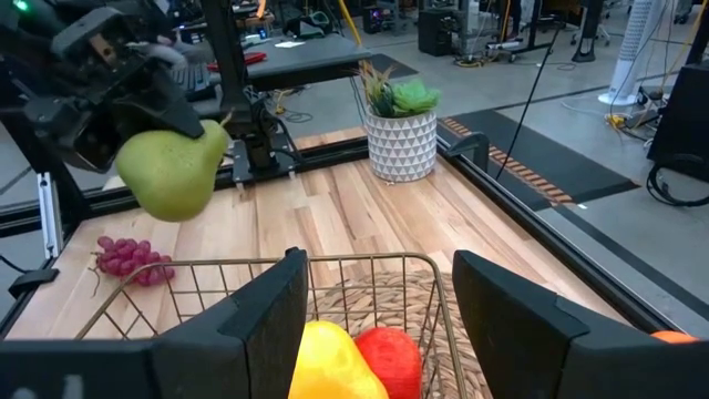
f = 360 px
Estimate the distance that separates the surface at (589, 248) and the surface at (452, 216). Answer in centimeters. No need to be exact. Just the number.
133

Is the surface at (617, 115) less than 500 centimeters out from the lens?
Yes

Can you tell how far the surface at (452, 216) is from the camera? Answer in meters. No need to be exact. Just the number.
0.57

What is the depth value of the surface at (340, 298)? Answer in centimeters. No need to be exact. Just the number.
43

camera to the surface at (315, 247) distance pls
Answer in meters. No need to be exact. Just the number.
0.54

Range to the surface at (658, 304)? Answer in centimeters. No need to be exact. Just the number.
130

